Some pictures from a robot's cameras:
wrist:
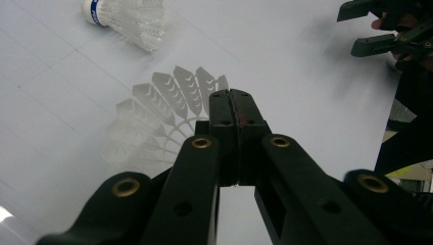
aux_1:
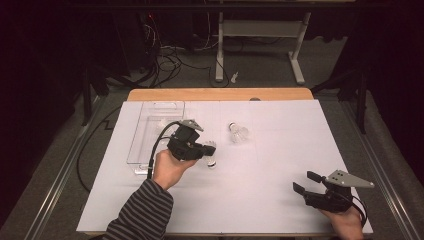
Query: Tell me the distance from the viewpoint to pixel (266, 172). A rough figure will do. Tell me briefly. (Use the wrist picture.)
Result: 8 cm or so.
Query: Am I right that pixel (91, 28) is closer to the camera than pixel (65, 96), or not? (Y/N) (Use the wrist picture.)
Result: N
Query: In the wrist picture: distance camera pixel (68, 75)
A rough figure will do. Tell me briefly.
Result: It's about 21 cm away.
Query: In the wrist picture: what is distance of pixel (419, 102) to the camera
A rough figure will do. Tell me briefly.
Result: Close to 36 cm.
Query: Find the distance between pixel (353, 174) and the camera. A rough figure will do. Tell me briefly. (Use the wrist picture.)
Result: It's 6 cm away.
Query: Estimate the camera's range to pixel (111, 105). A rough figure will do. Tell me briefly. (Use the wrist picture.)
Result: Pixel (111, 105) sits about 21 cm away.
